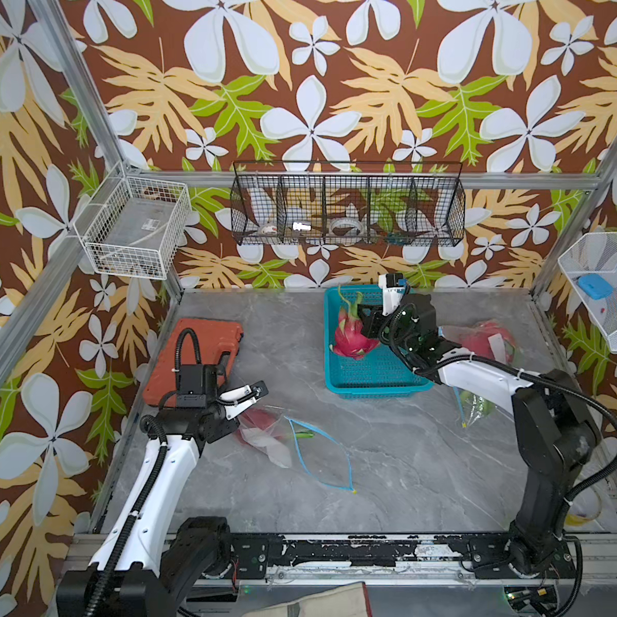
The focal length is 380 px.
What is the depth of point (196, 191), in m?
0.993
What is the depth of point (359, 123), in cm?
84.9
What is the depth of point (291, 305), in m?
1.194
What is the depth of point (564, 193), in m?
0.992
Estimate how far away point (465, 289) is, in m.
1.264
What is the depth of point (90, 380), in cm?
82.9
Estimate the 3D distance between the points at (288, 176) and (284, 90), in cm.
18.1
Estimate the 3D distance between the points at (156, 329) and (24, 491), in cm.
56.8
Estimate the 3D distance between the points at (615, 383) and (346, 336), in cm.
66.2
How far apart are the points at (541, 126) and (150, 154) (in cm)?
91.9
